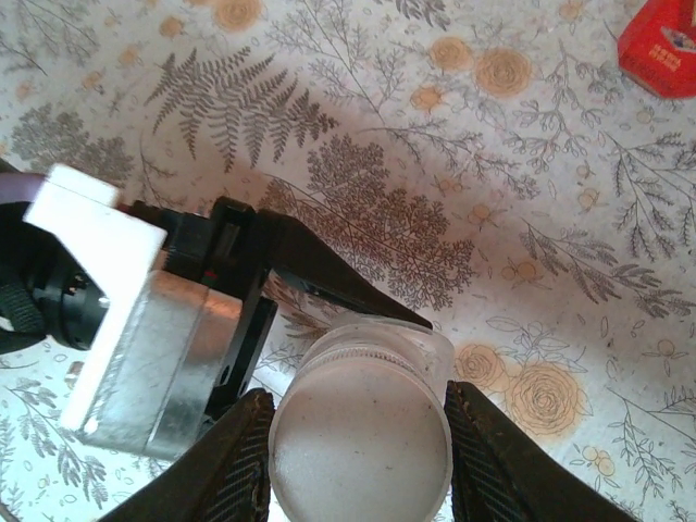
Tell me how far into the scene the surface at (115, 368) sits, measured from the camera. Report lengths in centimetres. 9.4 centimetres.
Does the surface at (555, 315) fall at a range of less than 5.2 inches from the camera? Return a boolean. False
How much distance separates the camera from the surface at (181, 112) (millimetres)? 327 millimetres.
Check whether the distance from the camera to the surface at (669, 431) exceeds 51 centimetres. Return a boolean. False
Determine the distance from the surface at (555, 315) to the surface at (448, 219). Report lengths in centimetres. 8.9 centimetres.
